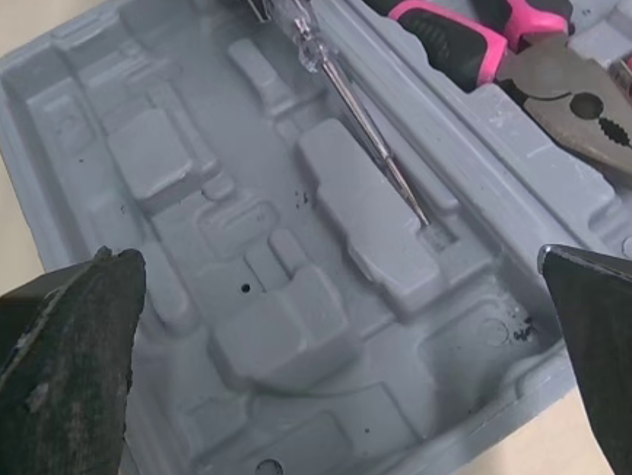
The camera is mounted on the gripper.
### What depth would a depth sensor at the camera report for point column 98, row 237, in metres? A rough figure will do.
0.18

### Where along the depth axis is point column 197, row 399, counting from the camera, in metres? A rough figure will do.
0.15

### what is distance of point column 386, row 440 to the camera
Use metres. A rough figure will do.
0.14

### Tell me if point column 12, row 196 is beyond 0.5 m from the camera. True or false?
false

